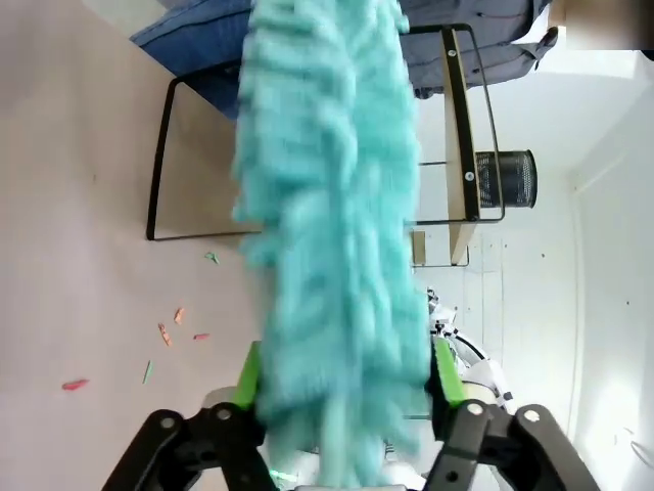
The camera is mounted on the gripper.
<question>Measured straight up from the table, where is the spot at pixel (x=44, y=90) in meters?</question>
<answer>Its height is 0.000 m.</answer>
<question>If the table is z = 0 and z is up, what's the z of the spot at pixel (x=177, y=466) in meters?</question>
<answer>It's 0.236 m up.</answer>
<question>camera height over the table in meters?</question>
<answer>It's 0.305 m up.</answer>
